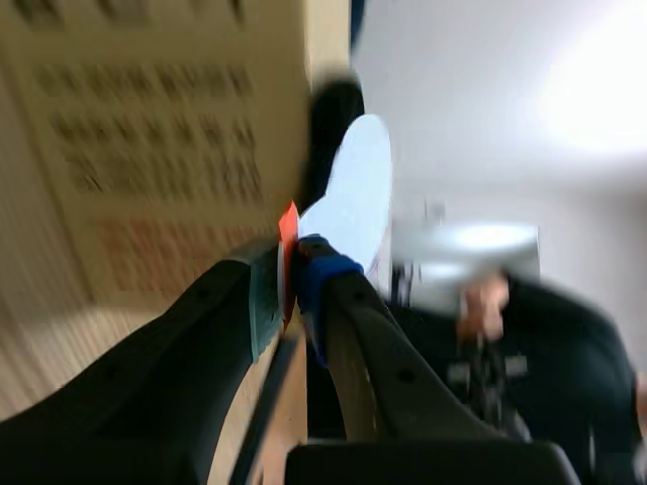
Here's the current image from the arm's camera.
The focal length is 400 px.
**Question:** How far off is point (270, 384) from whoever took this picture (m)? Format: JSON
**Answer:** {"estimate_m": 0.50}

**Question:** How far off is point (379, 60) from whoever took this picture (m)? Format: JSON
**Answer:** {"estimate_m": 1.42}

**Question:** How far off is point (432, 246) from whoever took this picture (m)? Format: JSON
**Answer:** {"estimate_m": 2.71}

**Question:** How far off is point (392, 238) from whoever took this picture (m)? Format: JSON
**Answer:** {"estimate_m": 2.73}

